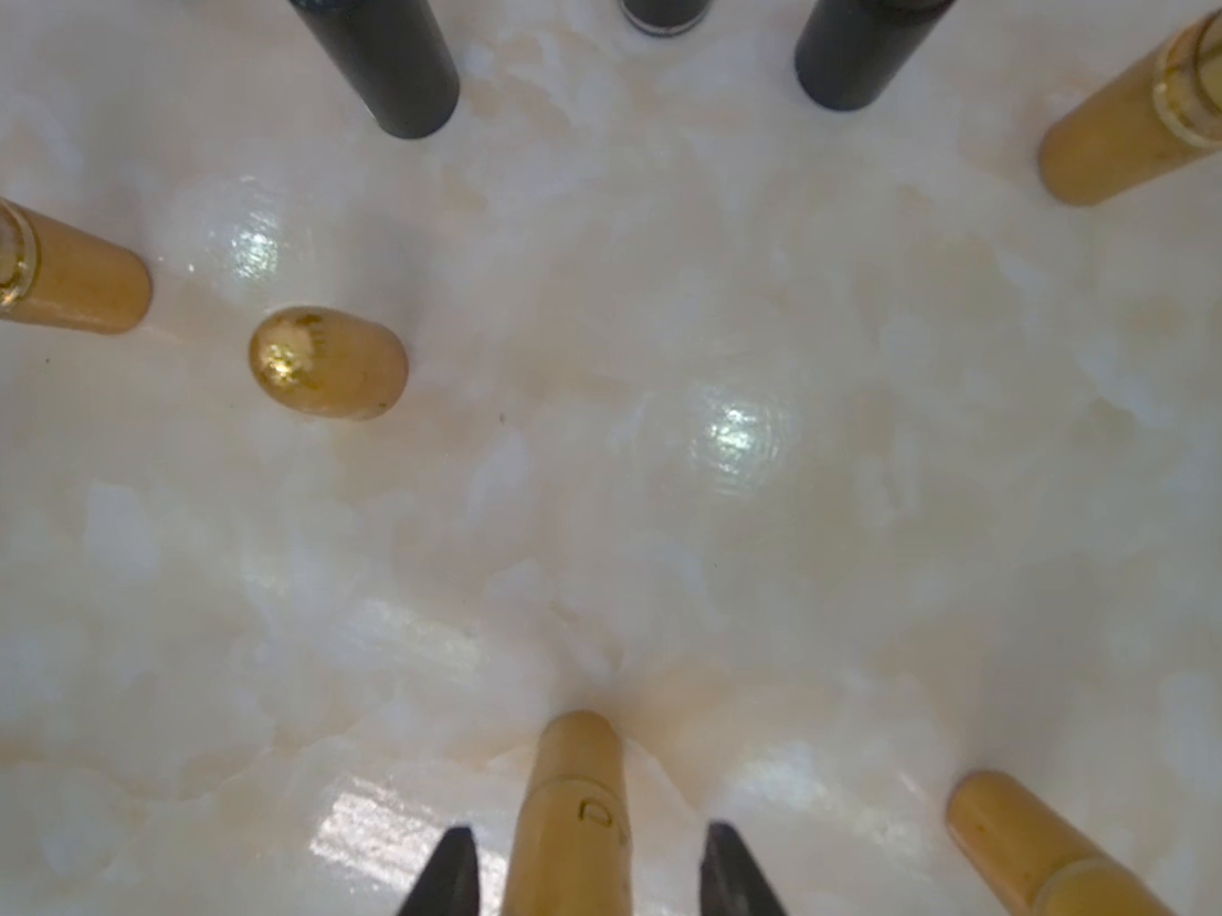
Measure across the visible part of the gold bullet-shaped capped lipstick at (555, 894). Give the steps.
Real size ≈ 1.7 cm
Opposite edges: (504, 892), (632, 899)
Size in the image = √((632 − 504)² + (899 − 892)²) = 128 px
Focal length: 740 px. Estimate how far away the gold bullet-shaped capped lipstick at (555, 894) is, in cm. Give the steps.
Depth = focal length × real size ÷ size in the image = 740 × 1.7 ÷ 128 = 9.8 cm
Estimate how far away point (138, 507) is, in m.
0.156
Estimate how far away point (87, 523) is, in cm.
15.6
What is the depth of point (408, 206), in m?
0.153
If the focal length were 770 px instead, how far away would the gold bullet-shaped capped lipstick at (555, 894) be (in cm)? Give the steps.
Depth = focal length × real size ÷ size in the image = 770 × 1.7 ÷ 128 = 10.2 cm
